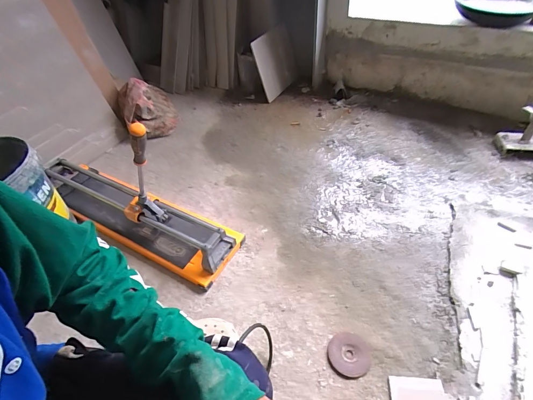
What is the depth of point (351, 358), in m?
0.72
